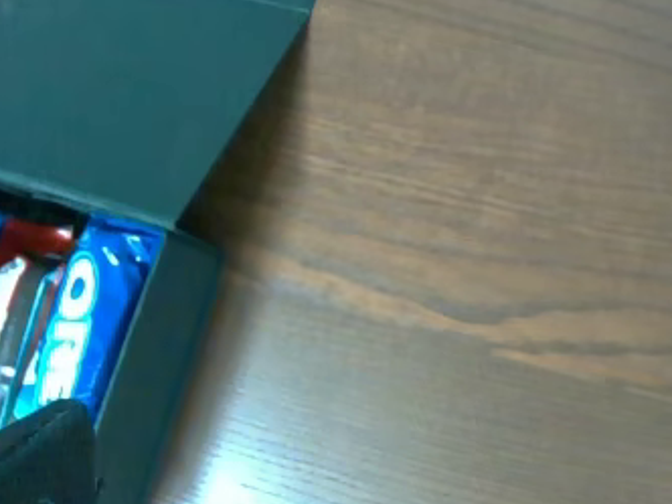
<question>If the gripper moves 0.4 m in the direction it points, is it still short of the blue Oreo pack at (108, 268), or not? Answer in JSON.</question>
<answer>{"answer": false}</answer>
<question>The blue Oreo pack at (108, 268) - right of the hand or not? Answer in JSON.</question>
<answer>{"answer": false}</answer>
